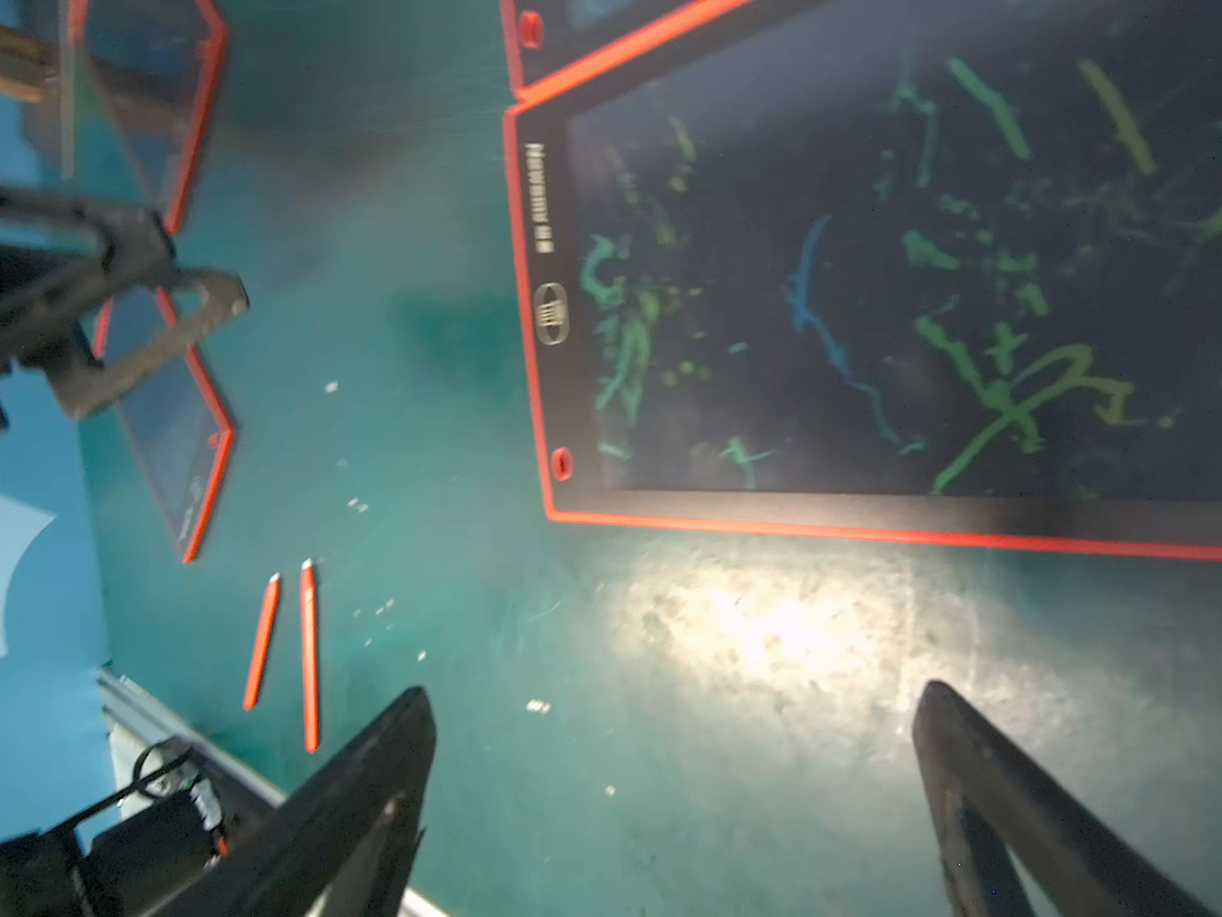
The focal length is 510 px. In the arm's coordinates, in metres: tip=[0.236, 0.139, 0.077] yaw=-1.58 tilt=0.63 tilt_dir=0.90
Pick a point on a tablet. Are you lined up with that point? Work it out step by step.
Tablet: pixel (955, 272)
Spot straight below the gripper: (799, 593)
Error right in the picture ≈ 0.037 m
Error up in the picture ≈ 0.085 m
Picture right, in the arm's axes = (cos(yaw), sin(yaw)) = (cos(-1.58), sin(-1.58)) = (-0.009, -1.000)
Picture up, in the arm's axes = (-sin(yaw), cos(yaw)) = (1.000, -0.009)
Move = error right × picture right + error up × picture up = 0.037 × (-0.009, -1.000) + 0.085 × (1.000, -0.009) = (0.085, -0.038) m
Goal = tip + move = (0.236, 0.139) + (0.085, -0.038) = (0.321, 0.101) m
Distance to move = √(0.085² + (-0.038)²) = 0.093 m
Lined up (within 0.02 m)? 0.093 ≥ 0.02, so no
